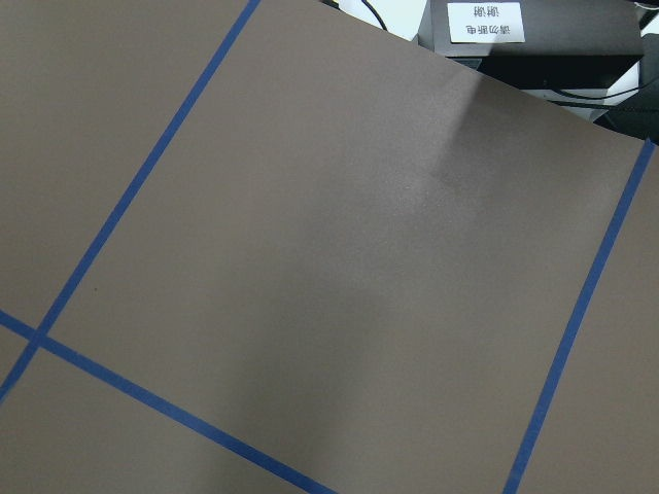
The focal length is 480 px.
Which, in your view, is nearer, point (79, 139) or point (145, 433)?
point (145, 433)

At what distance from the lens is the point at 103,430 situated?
38.3 cm

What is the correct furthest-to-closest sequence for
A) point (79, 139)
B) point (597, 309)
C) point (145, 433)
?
point (79, 139), point (597, 309), point (145, 433)

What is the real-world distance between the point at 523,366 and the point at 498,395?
32 mm

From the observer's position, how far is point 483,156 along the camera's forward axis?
0.440 metres

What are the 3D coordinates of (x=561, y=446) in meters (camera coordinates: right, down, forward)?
(0.189, 0.163, 0.385)

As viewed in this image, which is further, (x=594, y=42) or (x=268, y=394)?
(x=594, y=42)

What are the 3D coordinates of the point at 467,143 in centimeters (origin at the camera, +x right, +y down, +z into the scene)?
(12.9, -9.5, 44.2)

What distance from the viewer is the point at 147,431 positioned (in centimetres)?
38.3

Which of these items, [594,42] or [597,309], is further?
[594,42]

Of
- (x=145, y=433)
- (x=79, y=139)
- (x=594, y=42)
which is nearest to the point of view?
(x=145, y=433)

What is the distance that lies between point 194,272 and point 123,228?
0.075 metres

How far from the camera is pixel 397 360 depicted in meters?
0.399

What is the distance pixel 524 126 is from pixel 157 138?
1.126 ft

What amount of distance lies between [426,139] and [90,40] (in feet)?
1.112

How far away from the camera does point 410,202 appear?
0.429 metres

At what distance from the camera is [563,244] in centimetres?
42.2

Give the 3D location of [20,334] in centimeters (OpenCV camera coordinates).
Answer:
(-26.1, 7.5, 39.8)

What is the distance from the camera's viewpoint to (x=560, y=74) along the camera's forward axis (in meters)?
0.530

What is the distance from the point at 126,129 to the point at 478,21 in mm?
380

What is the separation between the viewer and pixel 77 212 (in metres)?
0.422

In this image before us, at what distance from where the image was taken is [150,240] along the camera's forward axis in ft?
1.371

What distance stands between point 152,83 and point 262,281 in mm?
219
